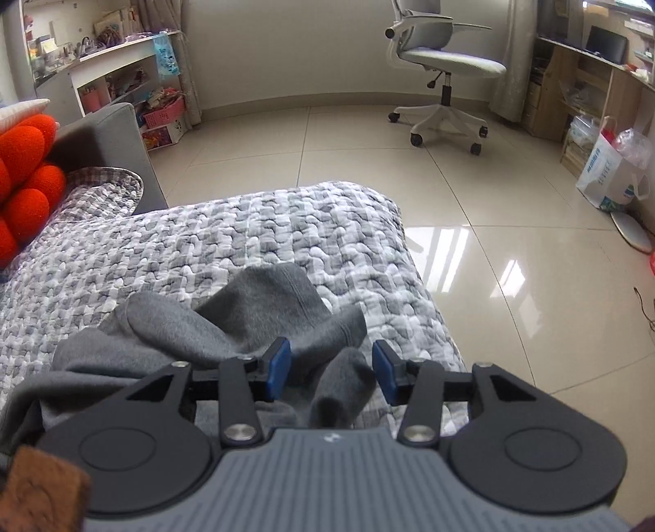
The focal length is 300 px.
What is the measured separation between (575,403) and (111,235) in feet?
3.176

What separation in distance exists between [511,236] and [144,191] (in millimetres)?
1110

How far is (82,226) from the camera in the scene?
0.385 metres

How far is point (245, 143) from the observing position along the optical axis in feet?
4.775

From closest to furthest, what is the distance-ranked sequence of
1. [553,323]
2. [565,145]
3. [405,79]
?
1. [553,323]
2. [565,145]
3. [405,79]

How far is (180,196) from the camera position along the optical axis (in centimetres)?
116.4

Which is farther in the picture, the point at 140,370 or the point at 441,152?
the point at 441,152

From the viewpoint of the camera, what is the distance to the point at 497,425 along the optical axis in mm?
52

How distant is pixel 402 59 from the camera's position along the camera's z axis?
1.124 m

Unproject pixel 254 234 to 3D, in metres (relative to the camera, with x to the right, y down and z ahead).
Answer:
(-0.079, -0.039, 0.314)

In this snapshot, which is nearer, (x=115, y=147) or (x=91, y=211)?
(x=91, y=211)

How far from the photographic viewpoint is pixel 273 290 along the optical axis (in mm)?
234

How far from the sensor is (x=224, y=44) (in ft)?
4.696

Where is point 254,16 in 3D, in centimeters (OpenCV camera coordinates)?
(-45.4, -154.4, 131.9)

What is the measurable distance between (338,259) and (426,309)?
9.4 centimetres

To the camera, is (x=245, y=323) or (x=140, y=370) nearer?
(x=140, y=370)

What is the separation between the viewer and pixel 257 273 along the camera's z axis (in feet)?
0.795

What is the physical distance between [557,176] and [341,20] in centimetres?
150.8

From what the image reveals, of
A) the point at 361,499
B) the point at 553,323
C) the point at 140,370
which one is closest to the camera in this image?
the point at 361,499

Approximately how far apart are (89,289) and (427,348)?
1.199 ft

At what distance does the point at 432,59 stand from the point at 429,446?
4.773ft

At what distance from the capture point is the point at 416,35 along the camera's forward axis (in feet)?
3.482

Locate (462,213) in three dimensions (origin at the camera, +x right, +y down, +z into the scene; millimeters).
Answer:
(455, -197, 957)
